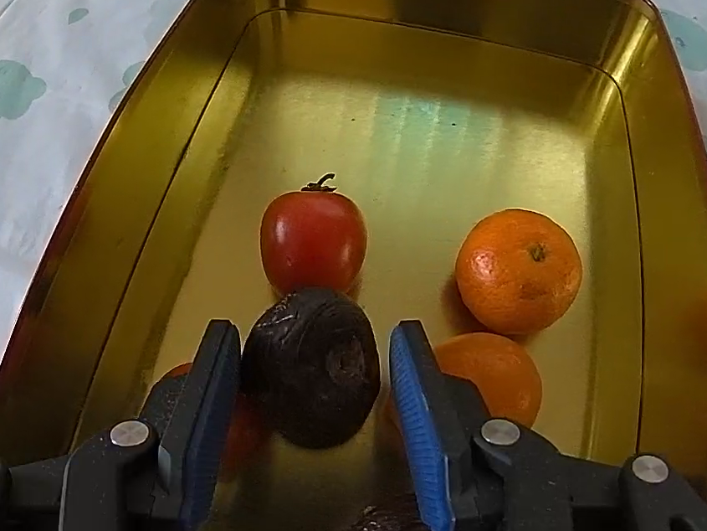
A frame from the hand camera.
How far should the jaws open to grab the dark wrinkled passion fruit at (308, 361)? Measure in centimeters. Somewhere near 3.4 centimeters.
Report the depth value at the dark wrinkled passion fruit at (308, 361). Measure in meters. About 0.114 meters from the camera.
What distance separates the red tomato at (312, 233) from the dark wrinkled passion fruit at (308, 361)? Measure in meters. Somewhere around 0.040 meters.
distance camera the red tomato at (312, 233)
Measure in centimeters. Around 14.3 centimeters.
